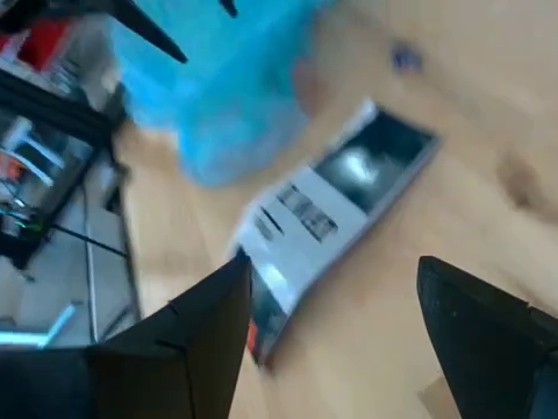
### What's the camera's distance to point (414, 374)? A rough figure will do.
It's roughly 0.17 m from the lens.

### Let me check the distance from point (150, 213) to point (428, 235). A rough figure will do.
I'd say 0.31 m.

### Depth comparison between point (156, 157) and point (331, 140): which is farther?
Point (156, 157) sits farther back.

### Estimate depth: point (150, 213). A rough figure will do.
It's about 0.41 m away.

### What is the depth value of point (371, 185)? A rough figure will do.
The camera is 0.22 m from point (371, 185).

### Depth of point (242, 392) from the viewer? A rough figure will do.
0.23 m, roughly.

